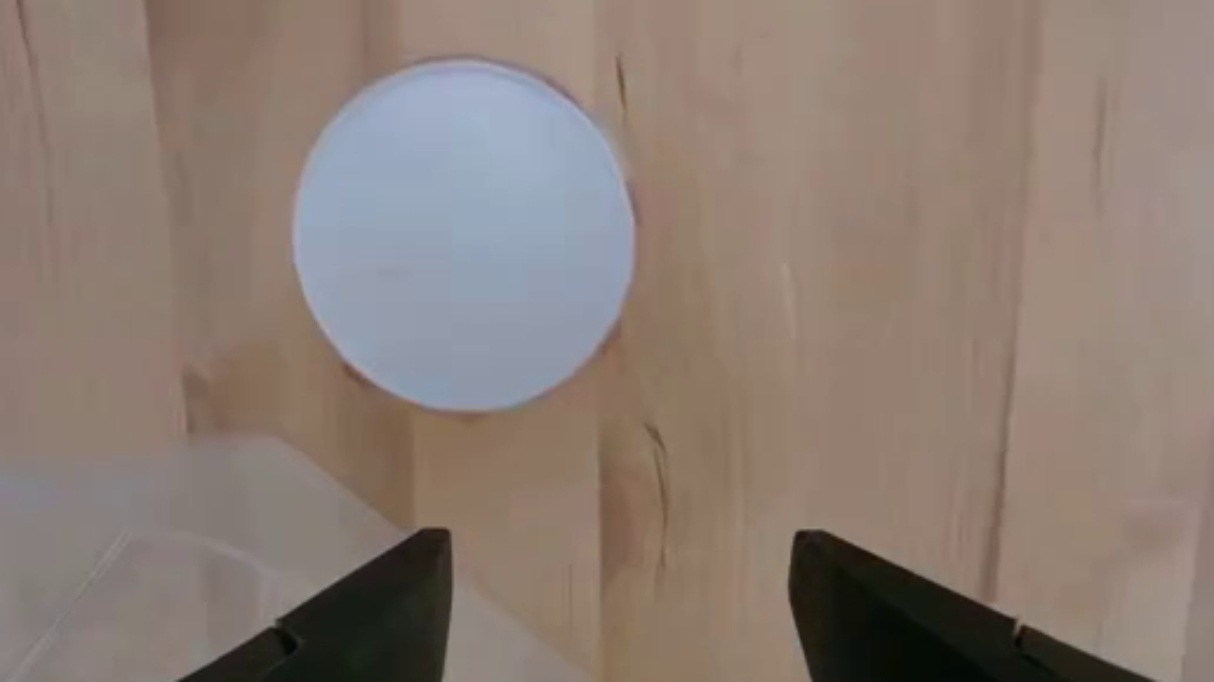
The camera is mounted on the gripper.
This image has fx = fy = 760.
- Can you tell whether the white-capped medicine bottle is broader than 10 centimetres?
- no
